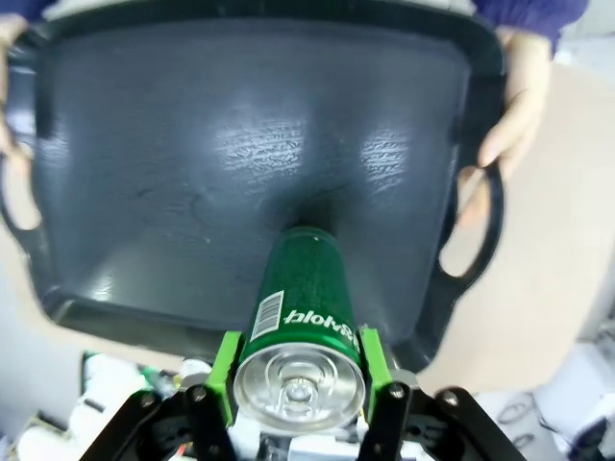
Q1. Using depth, how far is the surface at (342,385) from the surface at (602,283) (m)? No need to be exact. Tell me briefly.
A1. About 2.1 meters apart.

Q2. I need the actual distance from the surface at (544,413) to the surface at (600,345), not the on-screen one. [m] No need to be exact. Tell me briefly.
A2. Best guess: 0.5 meters.

Q3. I'd like the distance from the camera to the surface at (544,413). [m] No need to be exact. Tell me briefly.
A3. Its depth is about 1.6 meters.

Q4. Farther one, the surface at (212,411) or the surface at (342,385)? Tell me briefly.
A4. The surface at (342,385) is the farther one.

Q5. Please tell me the depth of the surface at (336,443) as seen from the camera. [m] No need to be exact. Tell me briefly.
A5. Maybe 0.8 meters.

Q6. Find how much deeper the surface at (17,335) is than the surface at (600,345) in this image. [m] No need to be exact. Tell me briefly.
A6. Depth difference is 0.4 meters.

